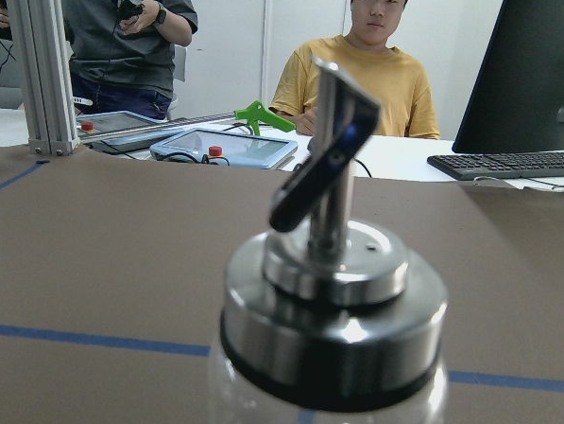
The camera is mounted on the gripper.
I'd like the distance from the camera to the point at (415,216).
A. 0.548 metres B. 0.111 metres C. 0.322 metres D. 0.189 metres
A
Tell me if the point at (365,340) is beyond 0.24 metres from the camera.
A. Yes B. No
B
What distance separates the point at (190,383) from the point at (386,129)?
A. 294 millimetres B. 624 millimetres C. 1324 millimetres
C
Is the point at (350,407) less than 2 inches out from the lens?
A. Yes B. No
B
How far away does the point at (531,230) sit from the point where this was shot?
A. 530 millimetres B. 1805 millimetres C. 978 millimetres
A
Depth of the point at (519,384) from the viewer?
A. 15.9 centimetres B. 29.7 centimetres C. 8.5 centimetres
B
